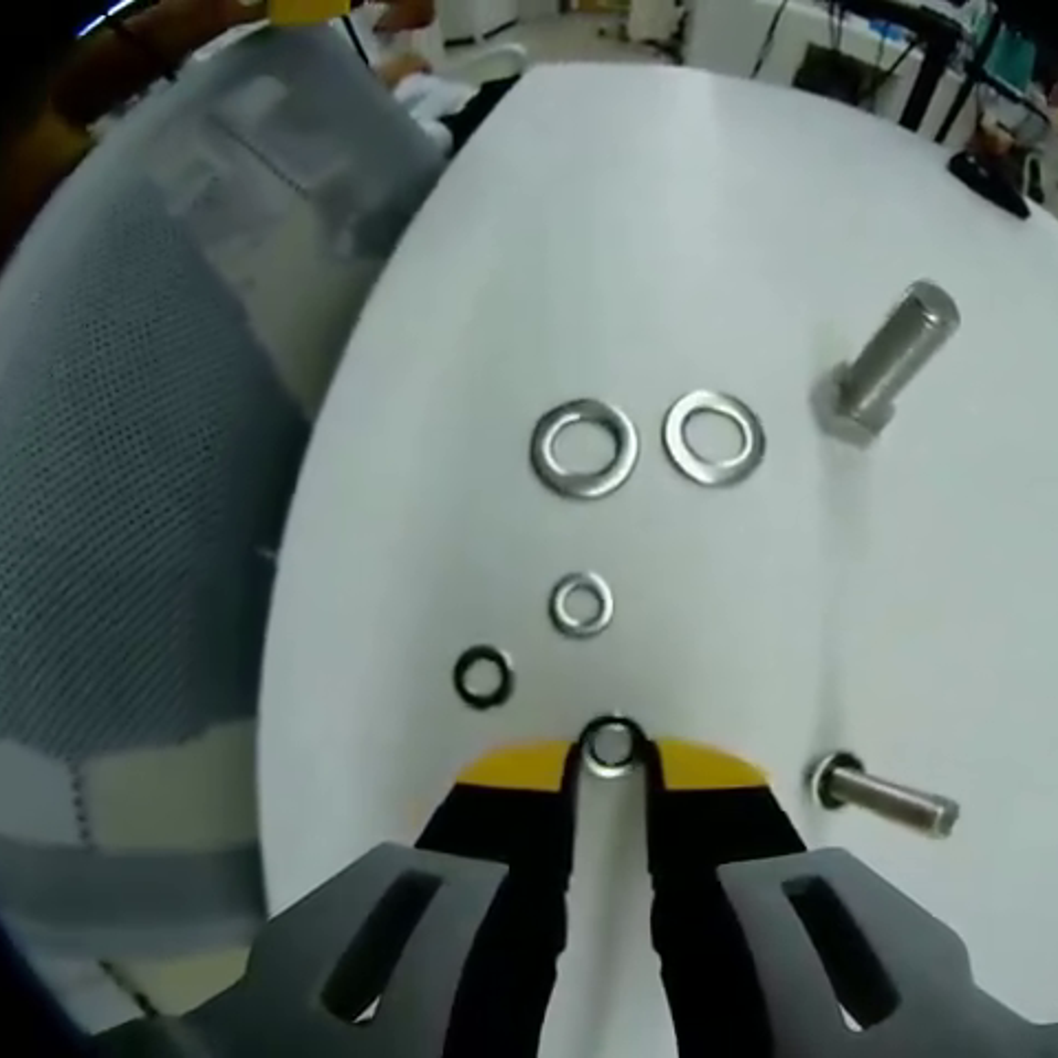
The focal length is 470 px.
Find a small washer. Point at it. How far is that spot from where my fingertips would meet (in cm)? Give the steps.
Where the fingertips would meet: at (610, 751), depth: about 12.5 cm
Small washer: at (576, 583), depth: about 14.1 cm
Ahead = object depth - fingertip depth = 14.1 - 12.5 = 1.6 cm
Right of the fingertips: about -1.0 cm
Down from the fingertips: about -4.8 cm
Straight-line distance = sqrt(ahead^2 + right^2 + down^2) = sqrt(1.6^2 + (-1.0)^2 + (-4.8)^2) = 5.2 cm
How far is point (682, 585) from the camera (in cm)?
14.0
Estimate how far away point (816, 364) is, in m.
0.163
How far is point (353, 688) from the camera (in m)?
0.132
